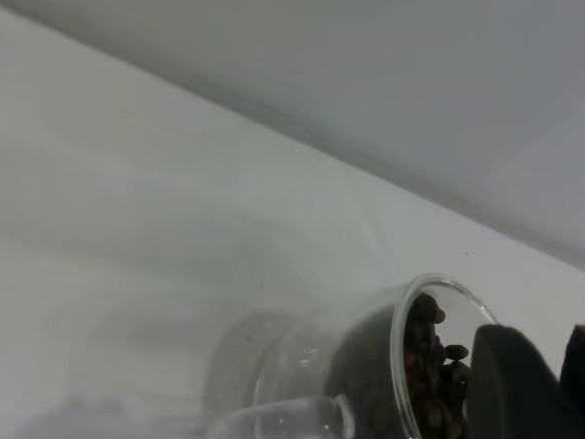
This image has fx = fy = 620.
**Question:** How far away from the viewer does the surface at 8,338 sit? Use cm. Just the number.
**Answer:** 18.4

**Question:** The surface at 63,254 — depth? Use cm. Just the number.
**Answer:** 20.8

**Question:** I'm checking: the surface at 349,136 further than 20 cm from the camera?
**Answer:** Yes

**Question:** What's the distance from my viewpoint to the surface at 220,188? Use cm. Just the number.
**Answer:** 27.3

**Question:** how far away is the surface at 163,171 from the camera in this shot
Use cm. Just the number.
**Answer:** 25.4

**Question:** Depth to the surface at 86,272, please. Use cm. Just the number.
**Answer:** 21.1

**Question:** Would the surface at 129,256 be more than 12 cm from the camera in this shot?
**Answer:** Yes

